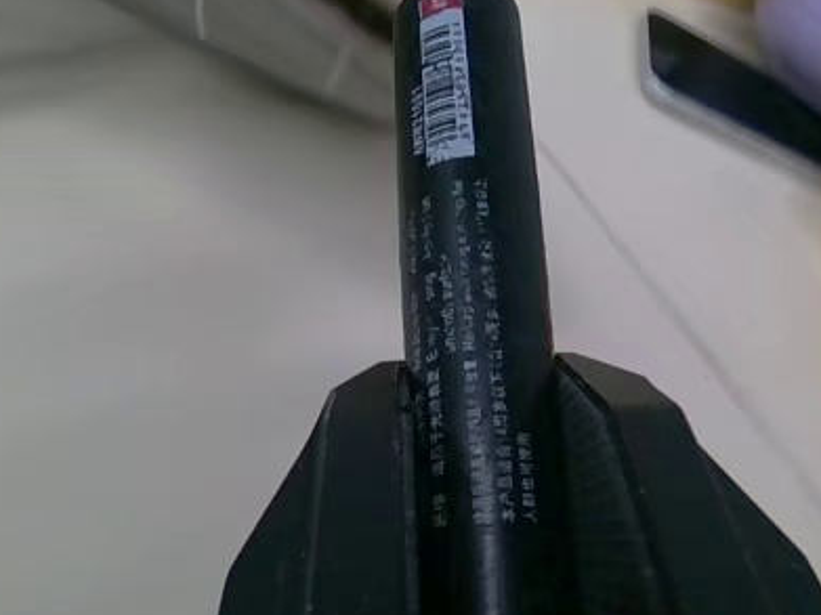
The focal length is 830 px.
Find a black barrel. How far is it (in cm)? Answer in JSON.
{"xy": [496, 557], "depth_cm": 7.8}
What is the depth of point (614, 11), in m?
0.44
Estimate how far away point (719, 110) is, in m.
0.41
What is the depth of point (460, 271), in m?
0.09
